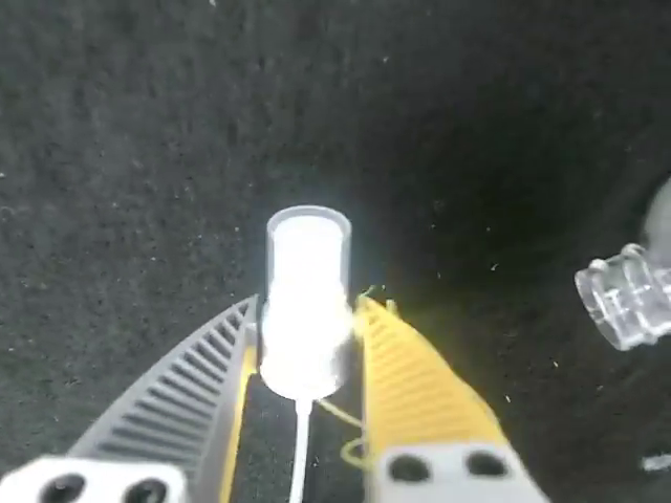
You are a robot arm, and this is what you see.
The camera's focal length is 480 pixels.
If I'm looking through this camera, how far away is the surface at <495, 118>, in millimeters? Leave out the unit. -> 101
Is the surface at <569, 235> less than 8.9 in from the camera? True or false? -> true
